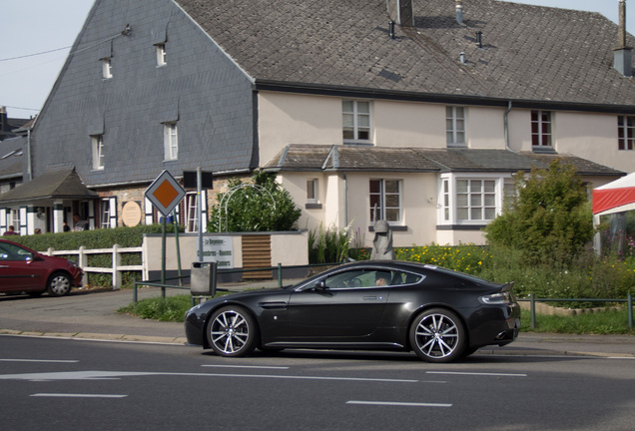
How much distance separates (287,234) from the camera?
25.4 meters

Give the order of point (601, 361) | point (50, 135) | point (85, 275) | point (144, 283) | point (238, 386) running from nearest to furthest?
point (238, 386) → point (601, 361) → point (144, 283) → point (85, 275) → point (50, 135)

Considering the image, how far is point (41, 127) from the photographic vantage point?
126ft

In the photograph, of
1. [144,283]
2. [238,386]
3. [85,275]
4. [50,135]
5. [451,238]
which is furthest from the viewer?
[50,135]

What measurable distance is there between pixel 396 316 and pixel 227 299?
237cm

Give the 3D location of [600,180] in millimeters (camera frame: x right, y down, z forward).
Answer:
(10995, -1377, 34000)

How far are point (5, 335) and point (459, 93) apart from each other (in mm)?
21078

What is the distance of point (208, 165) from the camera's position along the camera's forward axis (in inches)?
1193

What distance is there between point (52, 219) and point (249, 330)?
26.5 metres

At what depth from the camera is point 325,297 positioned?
11734 millimetres

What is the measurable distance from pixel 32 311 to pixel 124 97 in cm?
1660

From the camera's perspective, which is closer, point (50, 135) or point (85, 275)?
point (85, 275)

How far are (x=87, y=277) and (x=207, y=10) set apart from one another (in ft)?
37.7

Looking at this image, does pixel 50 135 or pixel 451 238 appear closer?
pixel 451 238

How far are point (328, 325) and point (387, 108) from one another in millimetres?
20455

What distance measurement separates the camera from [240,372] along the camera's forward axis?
10.4 meters

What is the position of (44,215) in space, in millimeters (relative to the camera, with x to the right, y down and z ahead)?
(-11368, 21, 36438)

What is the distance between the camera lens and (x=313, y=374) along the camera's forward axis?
10.2m

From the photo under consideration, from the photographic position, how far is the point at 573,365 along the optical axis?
37.4 ft

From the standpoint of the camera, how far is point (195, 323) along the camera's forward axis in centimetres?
1223

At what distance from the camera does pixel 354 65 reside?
31328 millimetres

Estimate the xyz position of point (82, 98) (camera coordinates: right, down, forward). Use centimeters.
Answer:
(-976, -487, 3634)

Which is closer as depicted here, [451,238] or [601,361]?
[601,361]
